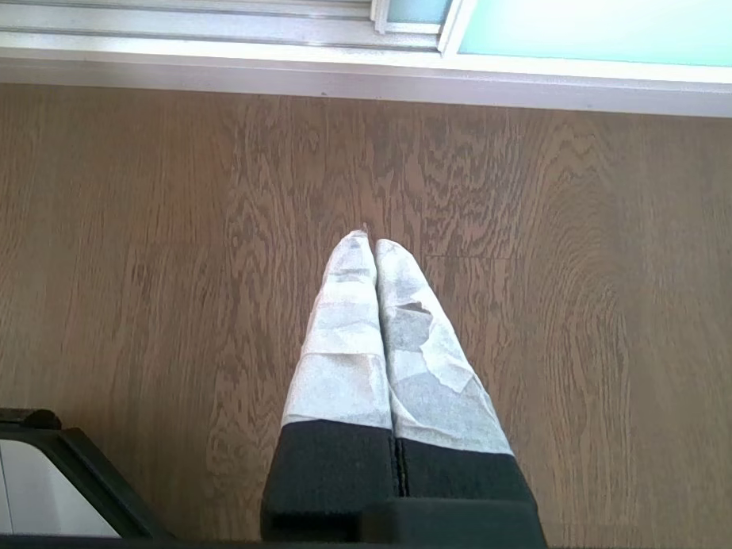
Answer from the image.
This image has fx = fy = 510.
Q1. Pixel (575, 128) is how far from the camera? In cm, please.
A1. 71.8

Q2. From where this photo was taken, how far away is pixel (607, 17)? In cm, please.
A2. 57.1

Q3. So how far away from us is pixel (605, 334) in this picture? In cm, please.
A3. 67.1

Q4. At what distance from the camera does pixel (710, 76) appear? In cm, please.
A4. 67.2

Q5. does pixel (51, 394) sit further than 110 cm away from the lens
A5. Nope.

Q6. Please determine how far apart pixel (605, 334) and pixel (575, 128) are. In cm, please.
A6. 28.0

Q7. How much distance separates the camera from pixel (496, 238)? In cm, please.
A7. 68.1

